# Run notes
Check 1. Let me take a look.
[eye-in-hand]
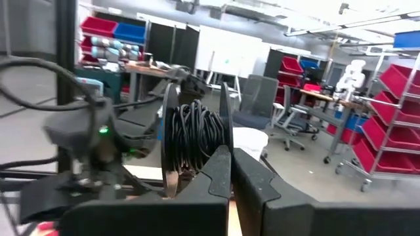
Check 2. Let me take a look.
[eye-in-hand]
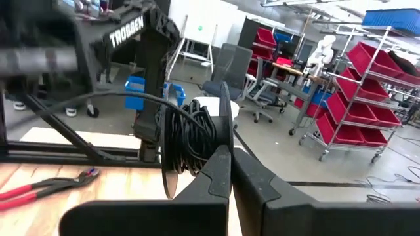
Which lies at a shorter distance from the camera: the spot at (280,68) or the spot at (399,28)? The spot at (399,28)
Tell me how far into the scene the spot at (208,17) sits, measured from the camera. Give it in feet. About 14.8 feet
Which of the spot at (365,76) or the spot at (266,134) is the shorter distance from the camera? The spot at (365,76)
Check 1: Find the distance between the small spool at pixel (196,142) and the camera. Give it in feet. About 0.4 feet
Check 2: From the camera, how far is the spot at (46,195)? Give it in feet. About 1.5 feet
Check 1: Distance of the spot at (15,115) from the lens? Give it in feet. About 9.2 feet
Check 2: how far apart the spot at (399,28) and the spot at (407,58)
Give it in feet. About 2.2 feet
